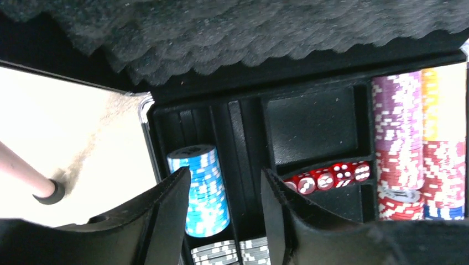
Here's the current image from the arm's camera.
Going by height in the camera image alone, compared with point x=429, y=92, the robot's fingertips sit lower.
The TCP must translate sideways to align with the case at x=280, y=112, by 5 centimeters to the right.
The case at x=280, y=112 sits 22 centimeters from the camera.
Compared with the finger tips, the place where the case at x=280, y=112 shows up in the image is higher.
